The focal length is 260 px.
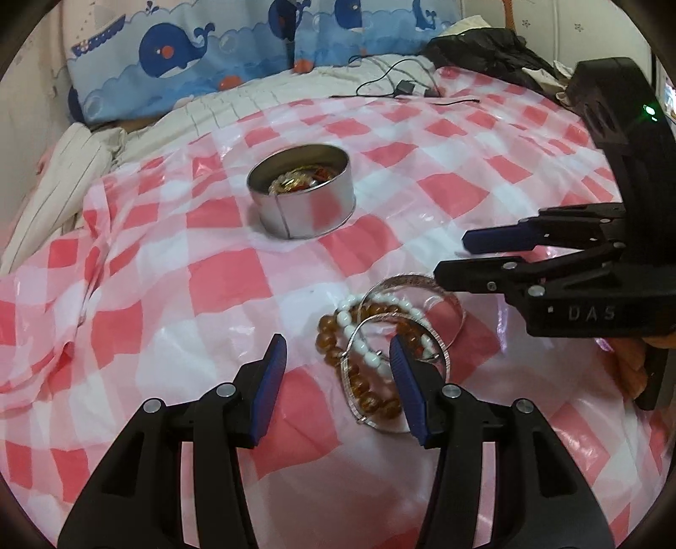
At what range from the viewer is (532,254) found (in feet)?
0.547

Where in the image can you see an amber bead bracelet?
[371, 395]

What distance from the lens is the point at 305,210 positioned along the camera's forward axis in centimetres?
20.9

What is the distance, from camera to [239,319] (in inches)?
5.97

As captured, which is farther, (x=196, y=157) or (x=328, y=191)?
(x=196, y=157)

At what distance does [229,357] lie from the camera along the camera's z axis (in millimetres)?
137

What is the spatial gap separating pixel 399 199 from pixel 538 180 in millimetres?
189

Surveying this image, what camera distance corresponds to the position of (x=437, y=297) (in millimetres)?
165

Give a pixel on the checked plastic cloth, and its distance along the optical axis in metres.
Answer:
[169, 295], 0.158 metres

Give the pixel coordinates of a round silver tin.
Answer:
(302, 194)

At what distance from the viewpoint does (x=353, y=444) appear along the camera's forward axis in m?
0.107

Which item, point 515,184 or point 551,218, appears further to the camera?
point 515,184

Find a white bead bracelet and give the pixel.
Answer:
(359, 333)

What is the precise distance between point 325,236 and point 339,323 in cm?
9.7

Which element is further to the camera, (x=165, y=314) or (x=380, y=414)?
(x=165, y=314)

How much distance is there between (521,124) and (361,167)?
0.405 meters

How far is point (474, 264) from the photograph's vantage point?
4.83 inches

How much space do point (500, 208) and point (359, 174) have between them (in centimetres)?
15.5

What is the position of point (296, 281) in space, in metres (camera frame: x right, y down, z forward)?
(-0.027, 0.005, 0.181)

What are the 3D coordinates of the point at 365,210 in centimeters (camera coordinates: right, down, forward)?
(2.8, -6.1, 23.7)

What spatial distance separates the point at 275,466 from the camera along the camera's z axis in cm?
10.2
